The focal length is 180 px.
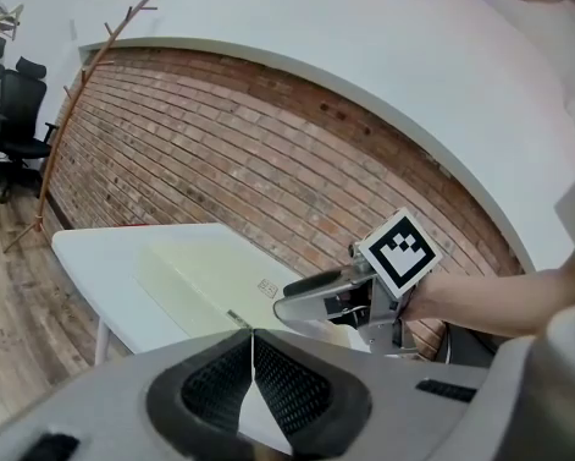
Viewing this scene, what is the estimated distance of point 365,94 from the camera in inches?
21.97

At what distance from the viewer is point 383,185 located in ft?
2.255

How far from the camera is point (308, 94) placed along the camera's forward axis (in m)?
0.683

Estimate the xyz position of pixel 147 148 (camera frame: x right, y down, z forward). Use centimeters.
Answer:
(-69.5, -43.6, 72.8)

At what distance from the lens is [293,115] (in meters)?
0.691

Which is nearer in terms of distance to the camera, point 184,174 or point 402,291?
point 402,291

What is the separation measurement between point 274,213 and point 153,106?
882 millimetres

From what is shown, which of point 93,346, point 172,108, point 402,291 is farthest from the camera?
point 172,108

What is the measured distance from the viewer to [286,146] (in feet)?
2.293

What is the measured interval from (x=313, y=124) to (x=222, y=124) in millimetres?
380

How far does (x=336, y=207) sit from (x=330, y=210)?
27mm

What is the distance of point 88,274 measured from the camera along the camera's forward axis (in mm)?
135

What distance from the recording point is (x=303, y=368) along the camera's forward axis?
0.225 ft

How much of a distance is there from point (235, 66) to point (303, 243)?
2.876 ft

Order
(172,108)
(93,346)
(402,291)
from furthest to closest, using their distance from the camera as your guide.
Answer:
(172,108) > (93,346) > (402,291)

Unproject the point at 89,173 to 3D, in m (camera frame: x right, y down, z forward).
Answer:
(-1.265, -0.407, 0.759)

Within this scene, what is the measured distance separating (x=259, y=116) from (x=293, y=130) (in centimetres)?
15.6

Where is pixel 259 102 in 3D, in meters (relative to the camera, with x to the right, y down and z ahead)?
(-0.099, -0.548, 0.694)

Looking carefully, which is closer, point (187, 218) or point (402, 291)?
point (402, 291)

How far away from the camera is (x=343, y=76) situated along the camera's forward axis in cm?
53.6

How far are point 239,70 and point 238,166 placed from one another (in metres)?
0.490

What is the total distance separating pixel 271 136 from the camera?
0.700m
